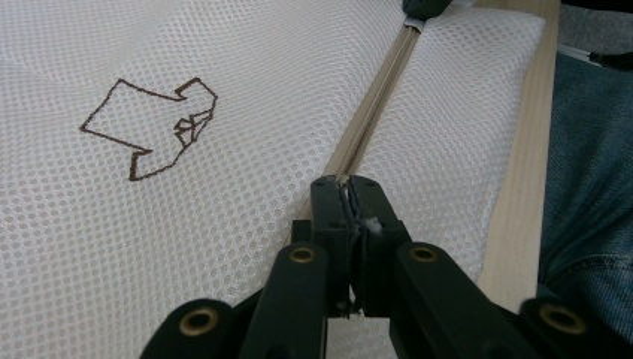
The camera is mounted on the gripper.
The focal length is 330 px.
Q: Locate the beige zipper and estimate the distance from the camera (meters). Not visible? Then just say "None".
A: 373,96, 0.173m
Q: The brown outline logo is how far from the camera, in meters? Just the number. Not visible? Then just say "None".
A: 0.163
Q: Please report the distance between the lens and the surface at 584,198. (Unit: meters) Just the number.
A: 0.227
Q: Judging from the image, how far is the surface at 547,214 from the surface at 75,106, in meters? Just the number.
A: 0.308
